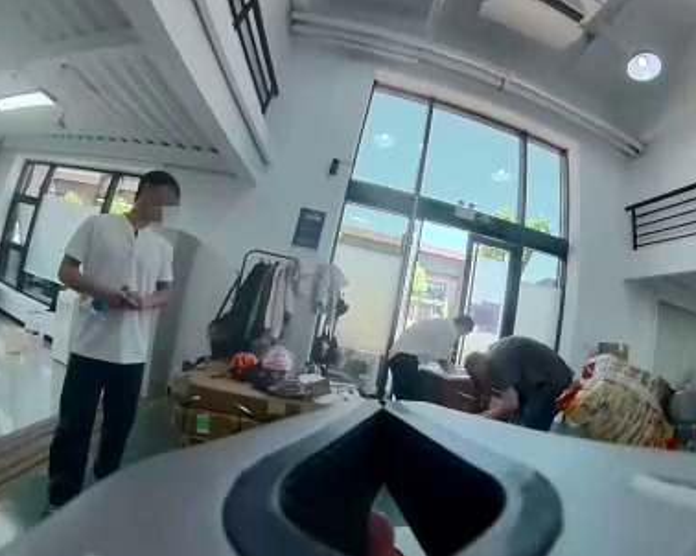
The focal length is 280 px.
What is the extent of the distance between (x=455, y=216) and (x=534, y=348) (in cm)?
224.6

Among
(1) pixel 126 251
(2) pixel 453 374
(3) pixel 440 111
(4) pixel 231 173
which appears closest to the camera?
(1) pixel 126 251

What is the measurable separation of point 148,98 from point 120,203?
1.809m

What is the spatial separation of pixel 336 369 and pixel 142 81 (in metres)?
3.476

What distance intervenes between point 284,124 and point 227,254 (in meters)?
1.720

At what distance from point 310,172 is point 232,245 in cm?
120.5

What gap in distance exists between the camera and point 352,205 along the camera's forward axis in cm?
337.0

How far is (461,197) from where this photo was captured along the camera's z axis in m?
3.446

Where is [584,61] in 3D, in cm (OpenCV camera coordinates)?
(364.4, -342.4, 274.8)

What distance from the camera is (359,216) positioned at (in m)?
3.373

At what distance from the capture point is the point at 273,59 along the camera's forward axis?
2.875 metres

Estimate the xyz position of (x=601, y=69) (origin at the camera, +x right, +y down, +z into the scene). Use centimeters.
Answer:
(397.1, -336.1, 270.7)

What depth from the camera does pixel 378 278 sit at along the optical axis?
3337 millimetres

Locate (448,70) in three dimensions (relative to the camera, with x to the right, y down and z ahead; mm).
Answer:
(1368, -2949, 3209)

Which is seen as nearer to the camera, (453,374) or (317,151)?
(453,374)

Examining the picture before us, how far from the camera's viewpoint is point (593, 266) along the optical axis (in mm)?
3136

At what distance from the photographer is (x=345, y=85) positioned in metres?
3.241

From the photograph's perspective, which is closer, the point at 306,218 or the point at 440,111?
the point at 306,218

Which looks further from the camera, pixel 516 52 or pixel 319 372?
pixel 516 52

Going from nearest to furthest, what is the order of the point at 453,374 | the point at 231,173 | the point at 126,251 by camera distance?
the point at 126,251 → the point at 453,374 → the point at 231,173

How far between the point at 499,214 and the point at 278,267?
2.980 metres

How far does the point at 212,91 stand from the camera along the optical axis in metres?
1.636

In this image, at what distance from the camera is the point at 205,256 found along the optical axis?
294.3 centimetres
